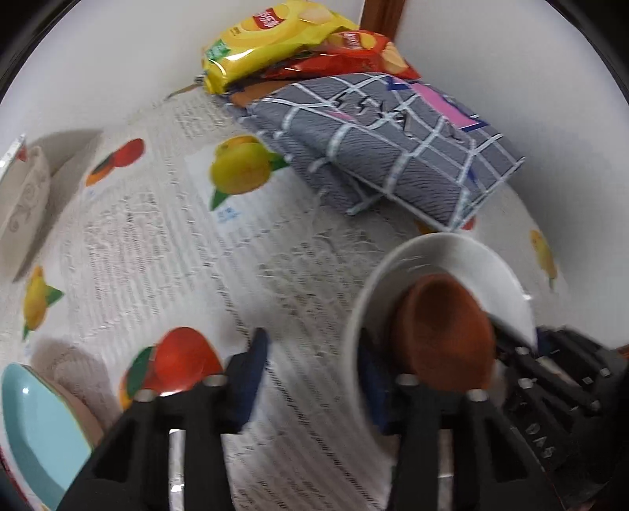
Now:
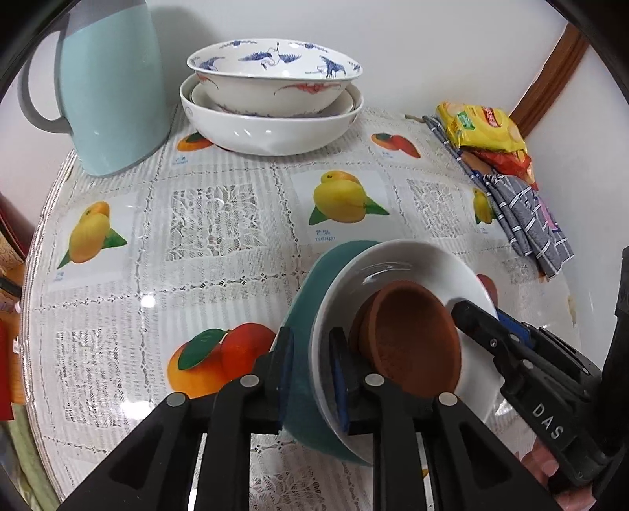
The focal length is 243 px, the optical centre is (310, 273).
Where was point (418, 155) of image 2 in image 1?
[141, 154]
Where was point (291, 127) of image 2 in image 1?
out of view
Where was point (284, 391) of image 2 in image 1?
on the gripper
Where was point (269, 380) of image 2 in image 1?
on the gripper
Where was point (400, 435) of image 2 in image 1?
on the gripper
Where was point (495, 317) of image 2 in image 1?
moved
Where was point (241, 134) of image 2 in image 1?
out of view
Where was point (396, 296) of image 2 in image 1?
moved
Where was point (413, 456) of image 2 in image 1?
on the gripper
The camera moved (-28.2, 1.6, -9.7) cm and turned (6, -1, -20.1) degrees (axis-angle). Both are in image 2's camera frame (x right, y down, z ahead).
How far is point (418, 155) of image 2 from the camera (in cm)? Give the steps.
Match in image 1: (141, 154)
Lens distortion: too large to triangulate
Depth by eye ≈ 29.8 cm
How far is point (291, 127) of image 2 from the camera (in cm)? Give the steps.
Match in image 1: out of view, so can't triangulate
Depth by eye ≈ 16.5 cm
